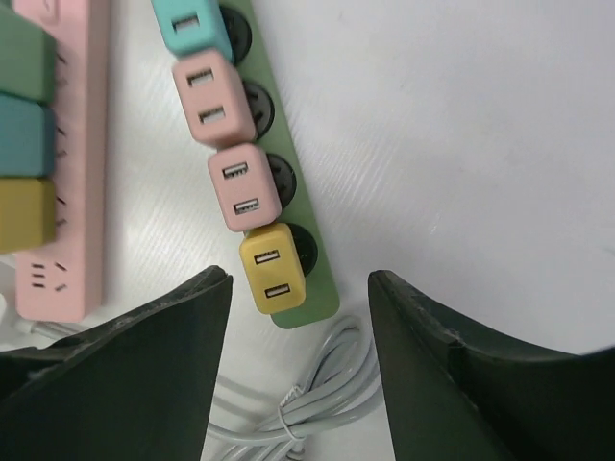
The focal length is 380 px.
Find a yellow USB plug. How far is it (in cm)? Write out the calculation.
Pixel: (267, 250)
Opposite edges: (261, 228), (285, 309)
Apparent size = sqrt((285 - 261)^2 + (309 - 228)^2) = 84 px
Actual size ≈ 4.3 cm
Depth = focal length * actual size / apparent size = 380 * 4.3 / 84 = 19.5 cm
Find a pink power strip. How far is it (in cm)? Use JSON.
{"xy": [61, 273], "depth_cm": 23.5}
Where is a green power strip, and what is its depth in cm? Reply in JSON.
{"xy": [321, 304], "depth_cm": 23.7}
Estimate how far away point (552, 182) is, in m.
0.260
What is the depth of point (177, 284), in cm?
26.5
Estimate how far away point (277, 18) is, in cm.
24.4
